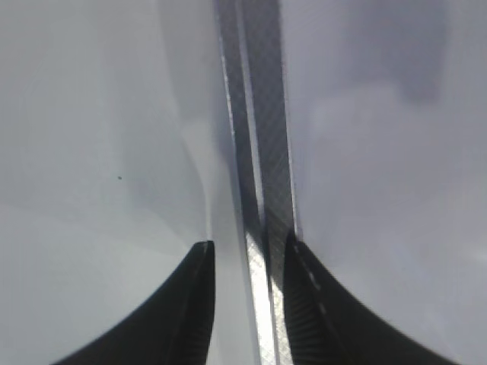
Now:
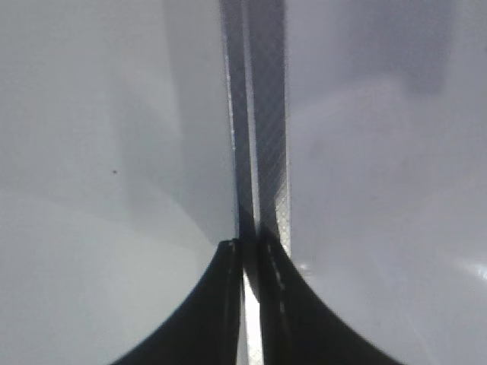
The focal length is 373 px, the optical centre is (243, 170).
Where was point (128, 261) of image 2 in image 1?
[139, 256]
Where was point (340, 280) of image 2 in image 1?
[351, 271]
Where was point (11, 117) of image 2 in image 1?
[20, 115]
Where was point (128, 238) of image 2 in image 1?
[137, 233]
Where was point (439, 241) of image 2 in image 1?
[451, 230]
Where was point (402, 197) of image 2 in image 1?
[412, 186]
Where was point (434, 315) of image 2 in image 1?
[448, 306]
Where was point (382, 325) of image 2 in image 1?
[395, 317]
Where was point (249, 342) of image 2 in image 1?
[260, 336]
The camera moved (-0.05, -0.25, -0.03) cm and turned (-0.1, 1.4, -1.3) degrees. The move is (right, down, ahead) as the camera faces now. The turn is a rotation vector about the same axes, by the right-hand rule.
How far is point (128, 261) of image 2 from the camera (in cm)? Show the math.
Match in image 1: (139, 256)
Lens distortion: small
Without the rotation = (139, 256) rotated by (0.1, -1.4, 1.3) degrees = (127, 253)
Parallax in y = 253 − 261 = -8 px, too small to triangulate
Depth ≈ 12.6 cm
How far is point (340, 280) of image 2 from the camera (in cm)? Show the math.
Match in image 1: (351, 271)
Lens distortion: small
Without the rotation = (351, 271) rotated by (0.1, -1.4, 1.3) degrees = (339, 272)
Parallax in y = 272 − 280 = -8 px, too small to triangulate
Depth ≈ 13.1 cm
